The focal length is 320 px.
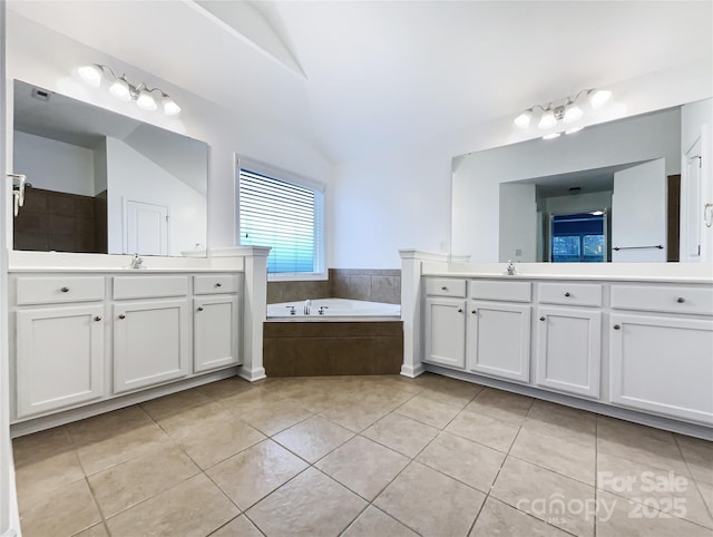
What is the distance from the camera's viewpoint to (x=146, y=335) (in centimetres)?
196

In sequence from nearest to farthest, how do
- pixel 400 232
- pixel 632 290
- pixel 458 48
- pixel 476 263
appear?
pixel 632 290
pixel 458 48
pixel 476 263
pixel 400 232

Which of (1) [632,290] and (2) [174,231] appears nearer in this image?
(1) [632,290]

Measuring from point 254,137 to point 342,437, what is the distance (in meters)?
2.77

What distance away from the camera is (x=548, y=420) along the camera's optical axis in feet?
5.95

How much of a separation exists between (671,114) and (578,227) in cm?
85

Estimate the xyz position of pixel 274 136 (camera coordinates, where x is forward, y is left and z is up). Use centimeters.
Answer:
(328, 85, 137)

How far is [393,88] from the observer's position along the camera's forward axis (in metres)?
2.80

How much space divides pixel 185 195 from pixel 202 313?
3.34ft

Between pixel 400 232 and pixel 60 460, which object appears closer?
pixel 60 460

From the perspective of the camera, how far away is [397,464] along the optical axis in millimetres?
1390

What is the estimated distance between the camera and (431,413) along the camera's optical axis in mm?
1874

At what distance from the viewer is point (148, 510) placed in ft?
3.68

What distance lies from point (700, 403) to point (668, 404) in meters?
0.12

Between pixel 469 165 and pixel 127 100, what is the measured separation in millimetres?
2764

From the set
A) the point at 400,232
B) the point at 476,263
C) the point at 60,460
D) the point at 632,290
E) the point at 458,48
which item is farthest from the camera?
the point at 400,232

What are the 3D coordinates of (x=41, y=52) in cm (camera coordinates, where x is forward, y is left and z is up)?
(191, 191, 131)

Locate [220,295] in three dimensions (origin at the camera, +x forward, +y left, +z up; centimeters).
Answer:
(234, 101, -20)

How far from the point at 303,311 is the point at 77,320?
5.57 ft

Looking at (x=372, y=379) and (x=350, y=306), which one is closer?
(x=372, y=379)

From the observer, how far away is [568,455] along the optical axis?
1476 millimetres

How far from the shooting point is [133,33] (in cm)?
215

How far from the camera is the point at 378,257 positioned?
11.6 feet
